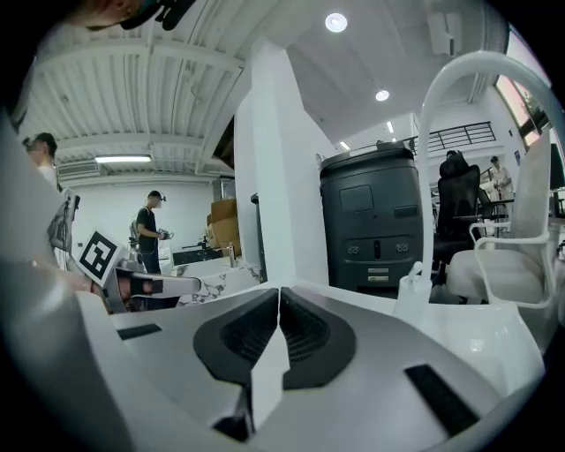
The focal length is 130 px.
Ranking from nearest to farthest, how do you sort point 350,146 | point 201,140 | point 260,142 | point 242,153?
1. point 260,142
2. point 242,153
3. point 201,140
4. point 350,146

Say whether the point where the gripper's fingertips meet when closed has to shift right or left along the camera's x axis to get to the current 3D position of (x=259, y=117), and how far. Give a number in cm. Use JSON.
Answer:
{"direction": "left", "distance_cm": 12.6}

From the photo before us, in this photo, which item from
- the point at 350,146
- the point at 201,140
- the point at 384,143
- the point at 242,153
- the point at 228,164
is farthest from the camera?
the point at 350,146

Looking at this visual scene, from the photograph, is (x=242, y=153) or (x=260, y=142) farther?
(x=242, y=153)

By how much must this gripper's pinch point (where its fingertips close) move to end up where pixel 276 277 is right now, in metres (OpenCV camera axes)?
(-0.022, 0.188, 0.481)

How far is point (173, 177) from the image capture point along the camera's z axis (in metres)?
2.765

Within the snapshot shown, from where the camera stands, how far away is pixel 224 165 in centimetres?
296.4

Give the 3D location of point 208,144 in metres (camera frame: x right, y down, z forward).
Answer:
(-1.390, -1.517, 2.072)

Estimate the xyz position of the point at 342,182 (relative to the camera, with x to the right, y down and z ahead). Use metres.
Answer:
(0.309, -0.223, 0.635)

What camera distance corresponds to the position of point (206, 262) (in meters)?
0.892

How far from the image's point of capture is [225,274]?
0.604 m

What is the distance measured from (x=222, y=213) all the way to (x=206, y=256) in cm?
50.6

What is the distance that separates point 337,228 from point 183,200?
12.319 feet

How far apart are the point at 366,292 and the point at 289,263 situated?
1.472 ft

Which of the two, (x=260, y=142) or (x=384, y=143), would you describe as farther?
(x=260, y=142)

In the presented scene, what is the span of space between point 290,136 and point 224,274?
28.86 inches

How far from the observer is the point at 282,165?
0.505m

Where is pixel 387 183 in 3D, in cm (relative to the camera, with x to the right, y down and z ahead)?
(48.5, -19.7, 51.3)

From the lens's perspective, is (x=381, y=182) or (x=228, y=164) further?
(x=228, y=164)

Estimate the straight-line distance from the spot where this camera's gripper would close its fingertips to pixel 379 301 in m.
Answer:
0.307

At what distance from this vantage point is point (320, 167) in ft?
2.192

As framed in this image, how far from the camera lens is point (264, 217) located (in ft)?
2.044

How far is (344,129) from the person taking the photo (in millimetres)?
4626

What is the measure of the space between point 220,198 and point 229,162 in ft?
3.982

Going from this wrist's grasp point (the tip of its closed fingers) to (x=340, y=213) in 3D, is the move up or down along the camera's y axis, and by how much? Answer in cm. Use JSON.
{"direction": "up", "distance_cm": 11.6}

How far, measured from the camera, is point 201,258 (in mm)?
1225

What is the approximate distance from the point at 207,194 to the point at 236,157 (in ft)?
8.167
